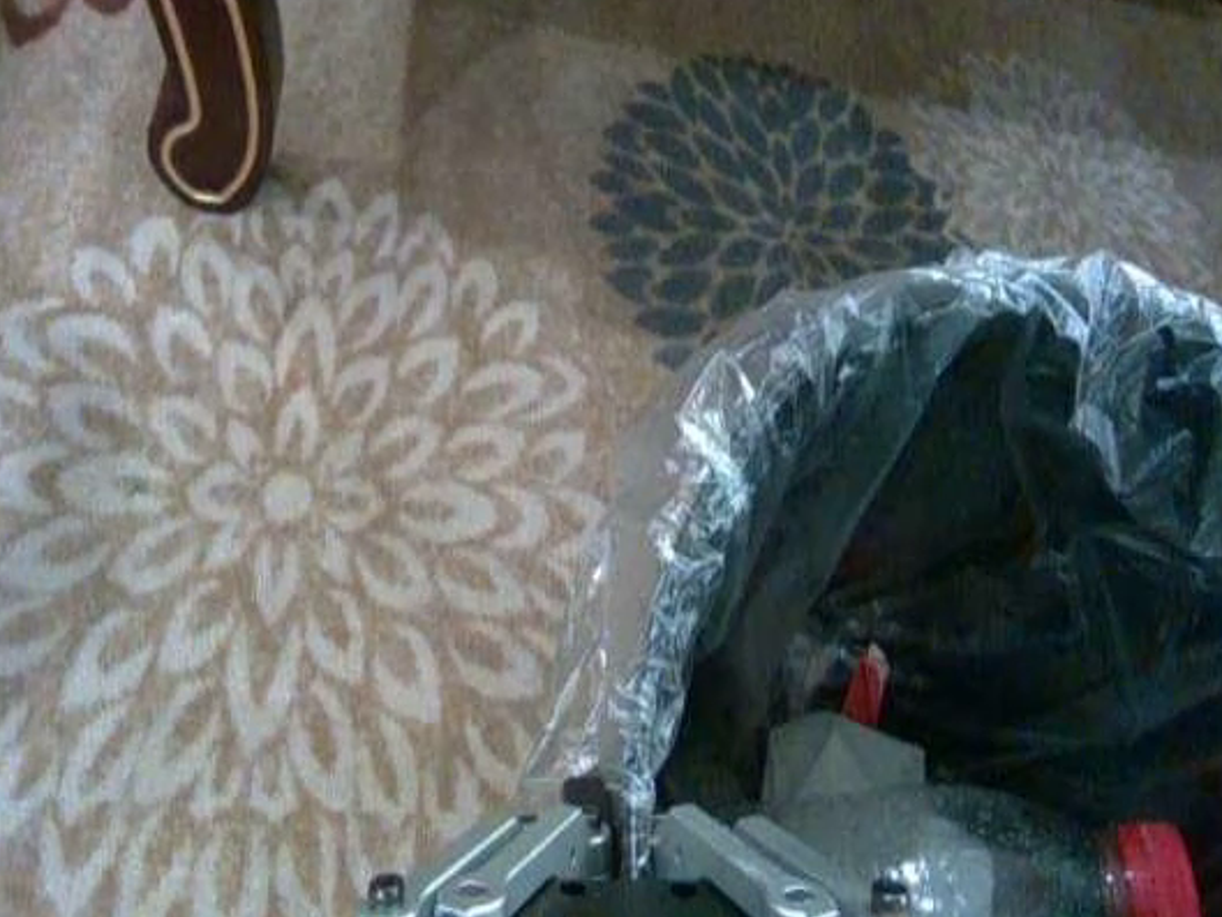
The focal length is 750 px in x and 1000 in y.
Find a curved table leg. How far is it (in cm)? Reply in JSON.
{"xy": [211, 128], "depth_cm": 53.3}
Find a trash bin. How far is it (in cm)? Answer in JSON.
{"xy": [1017, 474], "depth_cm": 21.0}
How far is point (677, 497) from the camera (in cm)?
17.3
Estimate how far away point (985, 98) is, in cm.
81.4
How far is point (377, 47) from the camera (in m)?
0.673
